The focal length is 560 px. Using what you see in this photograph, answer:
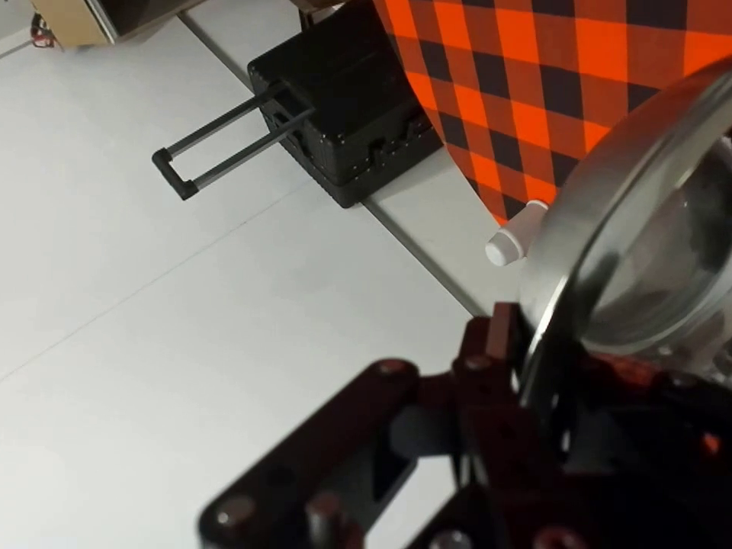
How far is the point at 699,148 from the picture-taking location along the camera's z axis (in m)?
0.109

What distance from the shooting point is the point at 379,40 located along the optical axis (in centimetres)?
161.5

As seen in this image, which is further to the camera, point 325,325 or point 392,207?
point 392,207

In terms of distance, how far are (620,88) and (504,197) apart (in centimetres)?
23.4

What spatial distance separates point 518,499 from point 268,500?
1.53 inches

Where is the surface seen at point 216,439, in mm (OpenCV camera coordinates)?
(-346, 386, 1337)

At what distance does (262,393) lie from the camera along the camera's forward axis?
1.384 meters

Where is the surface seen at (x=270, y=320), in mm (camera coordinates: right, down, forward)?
(-246, 120, 1473)

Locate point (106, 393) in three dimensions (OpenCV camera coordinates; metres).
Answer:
(-0.625, 0.288, 1.405)

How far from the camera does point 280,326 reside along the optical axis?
1465mm

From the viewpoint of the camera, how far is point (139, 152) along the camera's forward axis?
5.841ft

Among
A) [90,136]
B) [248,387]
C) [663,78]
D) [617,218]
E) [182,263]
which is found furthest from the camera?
[90,136]

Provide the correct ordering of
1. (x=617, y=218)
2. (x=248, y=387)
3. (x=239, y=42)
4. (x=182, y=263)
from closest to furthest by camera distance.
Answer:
(x=617, y=218), (x=248, y=387), (x=182, y=263), (x=239, y=42)

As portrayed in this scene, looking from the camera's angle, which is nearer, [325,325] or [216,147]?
[325,325]

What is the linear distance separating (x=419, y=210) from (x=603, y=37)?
1274 millimetres

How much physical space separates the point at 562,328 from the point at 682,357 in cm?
11.4

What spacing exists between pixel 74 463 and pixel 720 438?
1.483 m

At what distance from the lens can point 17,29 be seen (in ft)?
7.303

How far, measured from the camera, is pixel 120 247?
160.6 centimetres

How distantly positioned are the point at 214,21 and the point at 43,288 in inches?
46.66

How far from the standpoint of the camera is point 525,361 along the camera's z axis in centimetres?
13.1

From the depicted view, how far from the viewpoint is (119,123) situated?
1848 mm

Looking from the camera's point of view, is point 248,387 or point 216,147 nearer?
point 248,387
